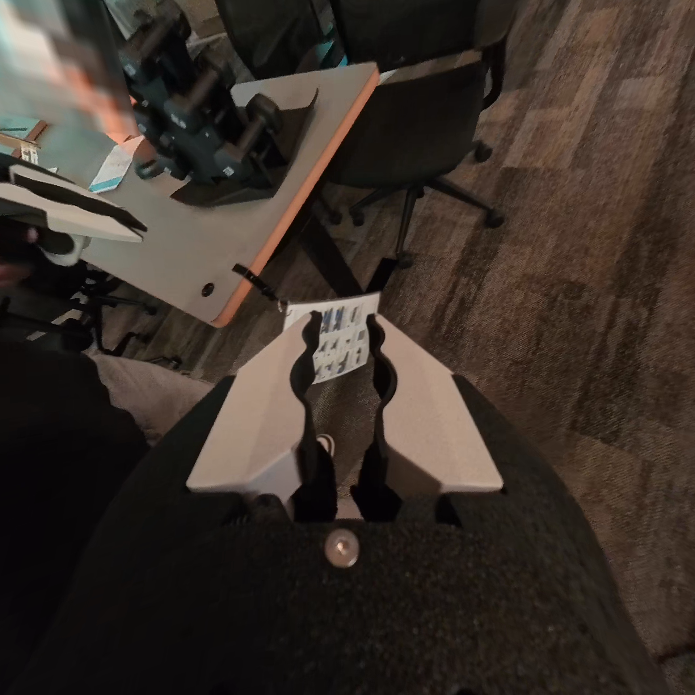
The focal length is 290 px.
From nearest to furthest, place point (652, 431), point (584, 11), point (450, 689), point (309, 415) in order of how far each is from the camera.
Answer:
point (450, 689) → point (309, 415) → point (652, 431) → point (584, 11)

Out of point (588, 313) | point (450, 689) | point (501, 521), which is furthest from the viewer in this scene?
point (588, 313)

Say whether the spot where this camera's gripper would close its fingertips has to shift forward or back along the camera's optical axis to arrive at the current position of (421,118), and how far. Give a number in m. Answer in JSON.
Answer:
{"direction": "forward", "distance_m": 0.795}

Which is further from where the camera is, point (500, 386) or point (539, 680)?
point (500, 386)

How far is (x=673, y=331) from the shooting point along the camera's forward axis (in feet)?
2.86

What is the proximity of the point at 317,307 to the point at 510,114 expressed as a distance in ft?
4.70

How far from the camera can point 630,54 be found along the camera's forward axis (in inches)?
50.11

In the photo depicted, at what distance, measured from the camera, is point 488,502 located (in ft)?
0.20

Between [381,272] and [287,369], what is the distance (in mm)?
1287

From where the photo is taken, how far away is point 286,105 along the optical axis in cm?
81.7

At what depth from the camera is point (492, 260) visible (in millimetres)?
1162

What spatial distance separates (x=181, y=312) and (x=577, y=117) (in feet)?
7.26

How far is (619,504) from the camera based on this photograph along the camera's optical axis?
0.78 m

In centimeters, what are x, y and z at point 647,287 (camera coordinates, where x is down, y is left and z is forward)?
(-19.4, -96.5, 93.7)

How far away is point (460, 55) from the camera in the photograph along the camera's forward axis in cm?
168.9

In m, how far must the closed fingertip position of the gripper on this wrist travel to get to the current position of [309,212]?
0.74

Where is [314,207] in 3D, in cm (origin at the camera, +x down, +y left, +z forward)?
(-80.2, 18.8, 167.1)

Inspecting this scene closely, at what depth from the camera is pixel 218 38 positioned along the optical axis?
333.5cm

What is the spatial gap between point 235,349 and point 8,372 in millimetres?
1252

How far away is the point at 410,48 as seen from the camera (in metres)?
1.01

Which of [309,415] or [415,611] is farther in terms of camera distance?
[309,415]

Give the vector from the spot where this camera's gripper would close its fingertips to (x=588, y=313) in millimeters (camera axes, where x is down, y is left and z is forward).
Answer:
(-99, -803, 819)

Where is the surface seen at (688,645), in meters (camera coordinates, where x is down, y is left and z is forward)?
(0.675, -0.772, 0.660)

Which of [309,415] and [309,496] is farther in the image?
[309,496]

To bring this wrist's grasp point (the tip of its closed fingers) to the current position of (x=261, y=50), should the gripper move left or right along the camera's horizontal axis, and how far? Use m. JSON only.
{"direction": "left", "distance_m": 0.292}

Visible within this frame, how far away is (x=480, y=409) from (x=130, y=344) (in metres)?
2.26

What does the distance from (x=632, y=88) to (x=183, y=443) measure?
199.9 cm
